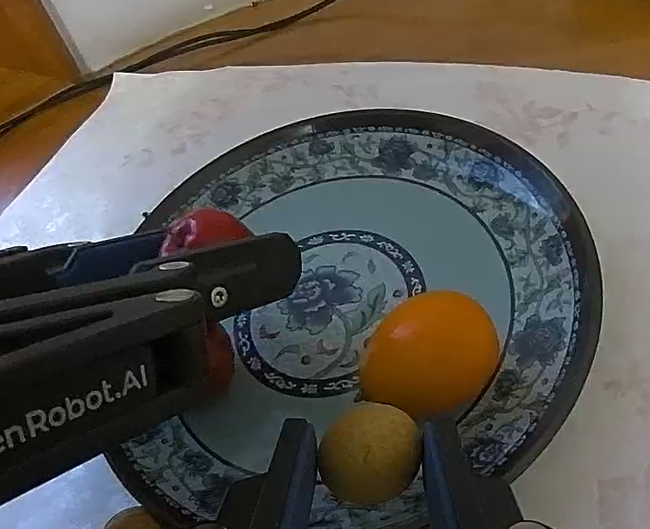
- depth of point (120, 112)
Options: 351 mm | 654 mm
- 351 mm
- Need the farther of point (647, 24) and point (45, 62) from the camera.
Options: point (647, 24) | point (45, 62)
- point (45, 62)
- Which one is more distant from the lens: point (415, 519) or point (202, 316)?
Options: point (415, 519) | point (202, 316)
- point (415, 519)
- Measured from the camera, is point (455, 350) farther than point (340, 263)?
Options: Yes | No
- No
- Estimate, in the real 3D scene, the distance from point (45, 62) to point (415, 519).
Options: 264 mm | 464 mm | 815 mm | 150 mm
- 464 mm
